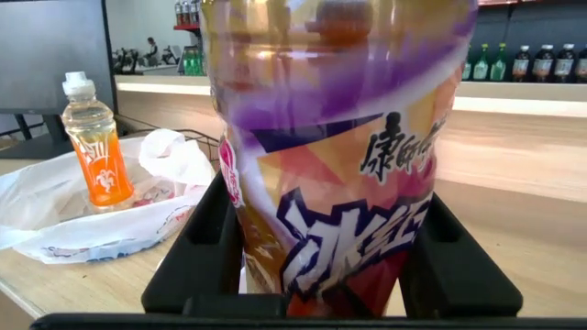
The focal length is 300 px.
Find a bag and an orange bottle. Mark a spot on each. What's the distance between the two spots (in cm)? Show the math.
Bag: pixel (53, 229), depth: about 38.2 cm
Orange bottle: pixel (86, 117), depth: about 44.8 cm
Offset in the image plane: about 15.5 cm
Depth offset = 44.8 - 38.2 = 6.6 cm
Distance = sqrt(offset in the image plane^2 + depth offset^2) = sqrt(15.5^2 + 6.6^2) = 16.8 cm
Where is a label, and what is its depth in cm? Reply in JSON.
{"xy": [563, 68], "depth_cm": 137.7}
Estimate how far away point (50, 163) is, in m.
0.50
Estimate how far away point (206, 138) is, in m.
0.81
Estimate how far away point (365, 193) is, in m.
0.07
